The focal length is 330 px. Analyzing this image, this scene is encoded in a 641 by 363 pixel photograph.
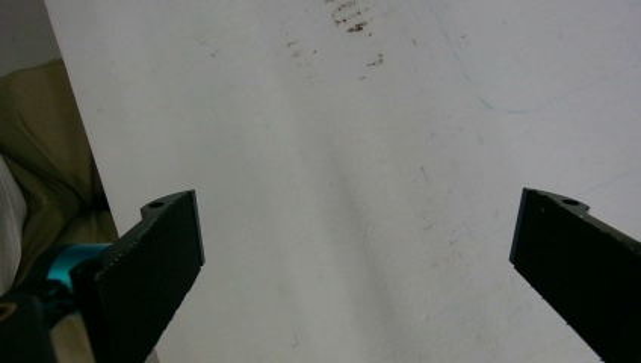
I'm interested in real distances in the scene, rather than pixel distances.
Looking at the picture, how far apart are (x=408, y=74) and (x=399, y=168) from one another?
2.94 inches

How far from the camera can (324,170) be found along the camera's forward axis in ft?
0.823

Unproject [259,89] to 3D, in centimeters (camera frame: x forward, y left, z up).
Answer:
(26.0, 4.8, 7.3)

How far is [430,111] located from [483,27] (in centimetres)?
8.0

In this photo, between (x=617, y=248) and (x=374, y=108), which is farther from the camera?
(x=374, y=108)

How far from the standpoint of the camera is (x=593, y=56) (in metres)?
0.251

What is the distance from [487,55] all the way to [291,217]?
198 mm

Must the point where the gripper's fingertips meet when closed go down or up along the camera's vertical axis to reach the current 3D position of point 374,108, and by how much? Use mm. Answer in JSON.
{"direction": "up", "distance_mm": 66}

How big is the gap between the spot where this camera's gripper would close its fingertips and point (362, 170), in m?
0.140

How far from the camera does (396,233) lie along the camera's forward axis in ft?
0.798

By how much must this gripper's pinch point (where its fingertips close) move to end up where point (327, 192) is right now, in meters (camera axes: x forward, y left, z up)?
(0.137, 0.003, 0.000)

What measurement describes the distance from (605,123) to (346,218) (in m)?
0.208

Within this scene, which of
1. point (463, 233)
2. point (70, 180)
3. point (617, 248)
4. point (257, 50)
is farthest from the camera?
point (70, 180)

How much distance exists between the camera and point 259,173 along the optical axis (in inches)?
9.96

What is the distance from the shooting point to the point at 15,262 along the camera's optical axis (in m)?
0.349

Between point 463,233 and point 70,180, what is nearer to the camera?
point 463,233

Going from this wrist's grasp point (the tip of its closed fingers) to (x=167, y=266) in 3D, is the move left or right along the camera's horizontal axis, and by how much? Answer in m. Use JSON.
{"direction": "left", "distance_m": 0.046}

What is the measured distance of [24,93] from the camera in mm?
393

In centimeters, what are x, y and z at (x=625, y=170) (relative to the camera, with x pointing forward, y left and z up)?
(24.2, -22.7, 0.9)

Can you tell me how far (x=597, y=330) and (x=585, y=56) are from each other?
0.876 feet

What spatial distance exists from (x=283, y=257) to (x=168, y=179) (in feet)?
0.358

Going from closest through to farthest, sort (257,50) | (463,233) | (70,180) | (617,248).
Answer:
(617,248) < (463,233) < (257,50) < (70,180)

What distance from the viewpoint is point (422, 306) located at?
0.237m

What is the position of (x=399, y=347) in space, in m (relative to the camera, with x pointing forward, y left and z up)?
(0.234, -0.058, -0.118)

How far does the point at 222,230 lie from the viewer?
249 mm

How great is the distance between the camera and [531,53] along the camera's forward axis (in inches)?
9.98
